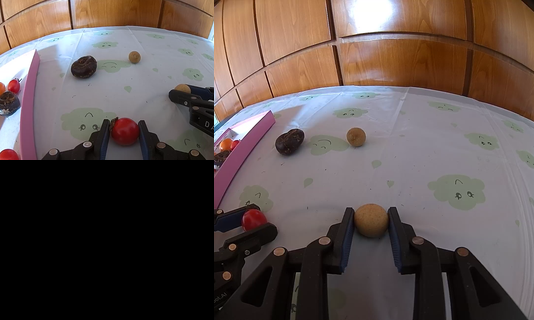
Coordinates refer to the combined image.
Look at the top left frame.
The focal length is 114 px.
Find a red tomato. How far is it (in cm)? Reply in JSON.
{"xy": [125, 131], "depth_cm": 9.9}
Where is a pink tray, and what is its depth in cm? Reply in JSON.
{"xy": [30, 112], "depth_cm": 10.6}
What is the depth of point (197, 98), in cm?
11.4
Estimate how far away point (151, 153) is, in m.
0.069
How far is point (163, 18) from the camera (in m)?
0.413
